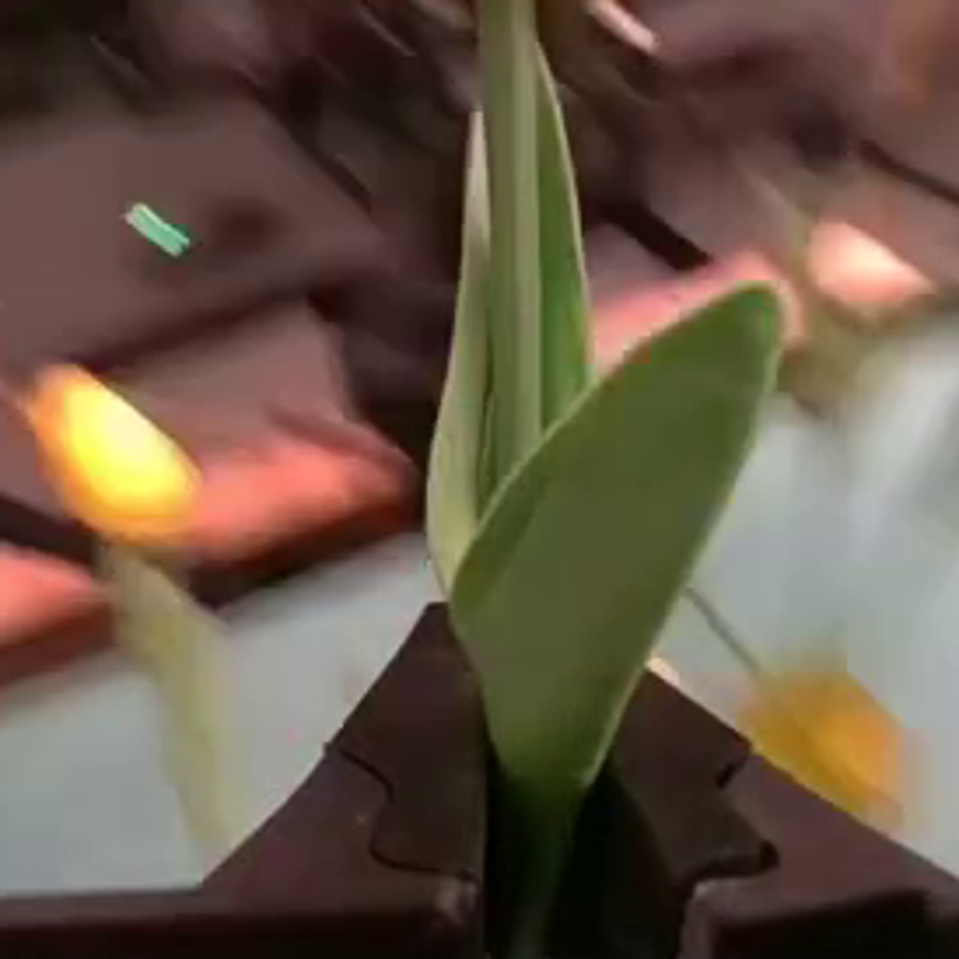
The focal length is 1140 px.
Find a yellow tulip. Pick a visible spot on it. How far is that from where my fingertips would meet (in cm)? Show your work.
Where the fingertips would meet: pixel (532, 654), depth ≈ 10.9 cm
Yellow tulip: pixel (124, 474), depth ≈ 31.7 cm
Ahead = object depth − fingertip depth = 31.7 − 10.9 = 20.8 cm
Right of the fingertips ≈ -9.3 cm
Down from the fingertips ≈ -1.5 cm
Straight-line distance = √(ahead² + right² + down²) = √(20.8² + (-9.3)² + (-1.5)²) = 22.8 cm
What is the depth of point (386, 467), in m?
0.760
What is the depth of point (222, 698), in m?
0.626
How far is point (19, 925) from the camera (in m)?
0.035
